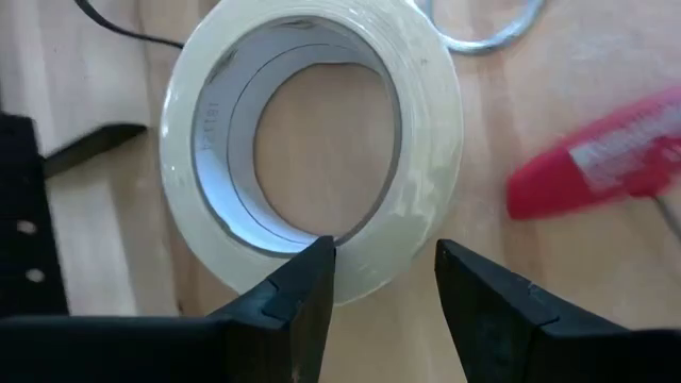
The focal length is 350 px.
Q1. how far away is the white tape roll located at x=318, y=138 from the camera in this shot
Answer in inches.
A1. 5.8 inches

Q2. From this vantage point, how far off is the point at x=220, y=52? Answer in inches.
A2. 4.7 inches

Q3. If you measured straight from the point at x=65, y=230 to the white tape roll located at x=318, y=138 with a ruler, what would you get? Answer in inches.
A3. 7.0 inches

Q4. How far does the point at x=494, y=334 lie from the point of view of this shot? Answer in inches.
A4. 2.7 inches

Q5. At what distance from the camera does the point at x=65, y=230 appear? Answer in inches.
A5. 8.2 inches

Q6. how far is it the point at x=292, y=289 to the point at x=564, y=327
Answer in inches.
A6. 1.9 inches

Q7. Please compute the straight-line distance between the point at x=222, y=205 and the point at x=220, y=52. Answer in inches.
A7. 2.1 inches

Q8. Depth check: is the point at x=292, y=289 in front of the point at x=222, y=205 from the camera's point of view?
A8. yes

